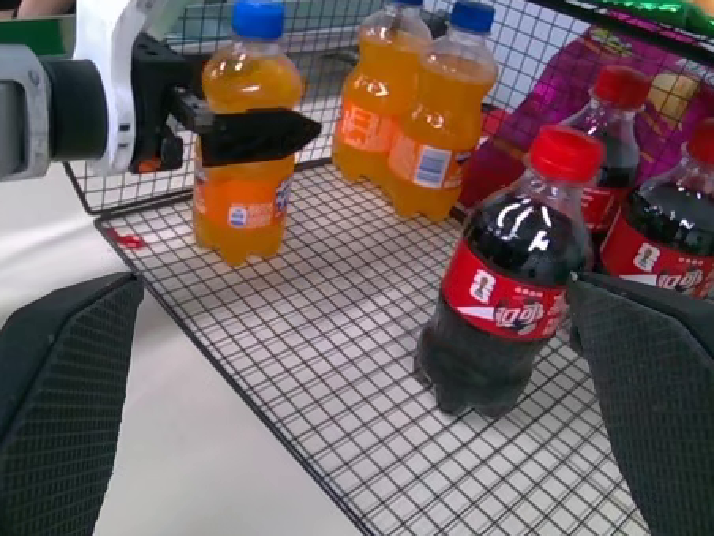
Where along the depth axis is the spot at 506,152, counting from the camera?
49.4 cm

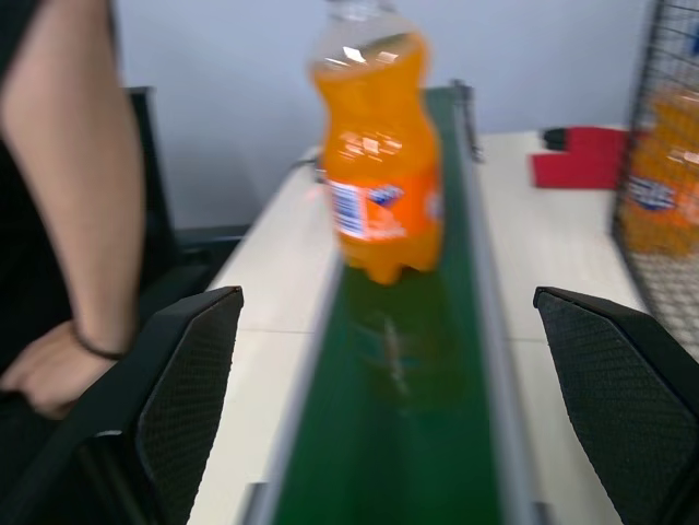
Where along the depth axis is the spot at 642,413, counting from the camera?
6.5 cm

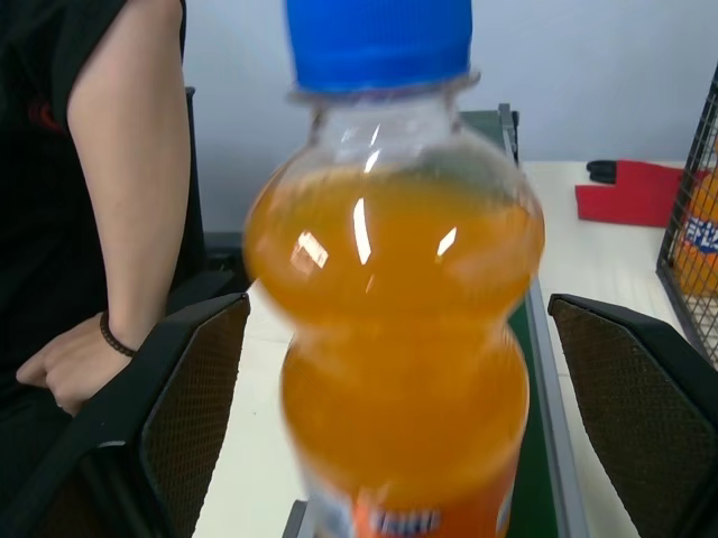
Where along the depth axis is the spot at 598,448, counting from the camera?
8.4 cm

